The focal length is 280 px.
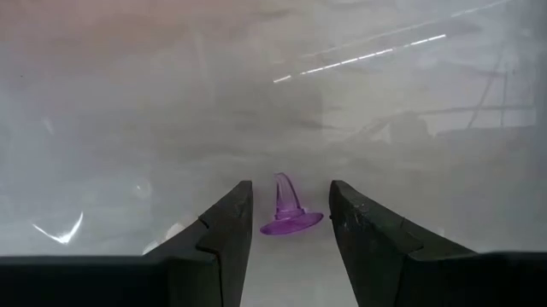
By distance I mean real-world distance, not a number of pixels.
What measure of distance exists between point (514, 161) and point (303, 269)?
92 mm

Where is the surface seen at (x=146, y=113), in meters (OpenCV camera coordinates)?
(-0.048, -0.015, 0.105)

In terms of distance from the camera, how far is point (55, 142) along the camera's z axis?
10.8 cm

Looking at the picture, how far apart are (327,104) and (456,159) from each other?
0.054 meters

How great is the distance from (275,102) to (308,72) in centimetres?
1.6

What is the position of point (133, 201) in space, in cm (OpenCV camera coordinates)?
(-5.5, 2.0, 11.0)

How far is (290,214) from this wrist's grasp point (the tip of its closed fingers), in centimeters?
0.7

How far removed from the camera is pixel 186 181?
0.356 feet

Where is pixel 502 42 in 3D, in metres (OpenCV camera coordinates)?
(0.084, -0.040, 0.099)

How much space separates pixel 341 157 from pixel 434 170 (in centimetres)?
3.7

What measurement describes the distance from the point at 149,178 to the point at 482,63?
0.133m

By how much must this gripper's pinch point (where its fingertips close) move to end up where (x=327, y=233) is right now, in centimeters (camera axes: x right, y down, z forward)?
(1.2, 1.4, 0.1)

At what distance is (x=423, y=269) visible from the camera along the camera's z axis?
5.4 centimetres

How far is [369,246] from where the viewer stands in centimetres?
7.6

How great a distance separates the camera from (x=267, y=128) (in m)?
0.105

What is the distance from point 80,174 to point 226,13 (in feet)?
0.277

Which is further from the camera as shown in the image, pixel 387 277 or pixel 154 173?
pixel 154 173

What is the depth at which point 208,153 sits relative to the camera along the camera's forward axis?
0.351ft

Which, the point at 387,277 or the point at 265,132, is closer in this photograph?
the point at 387,277

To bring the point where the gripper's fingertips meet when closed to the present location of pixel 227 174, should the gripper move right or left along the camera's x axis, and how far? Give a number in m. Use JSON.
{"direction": "left", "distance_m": 0.028}

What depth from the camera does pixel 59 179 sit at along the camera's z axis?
0.359ft

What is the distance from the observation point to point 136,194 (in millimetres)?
110

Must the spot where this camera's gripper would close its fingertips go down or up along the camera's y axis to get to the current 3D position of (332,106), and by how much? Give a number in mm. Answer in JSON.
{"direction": "up", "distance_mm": 36}

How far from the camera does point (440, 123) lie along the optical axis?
0.341ft
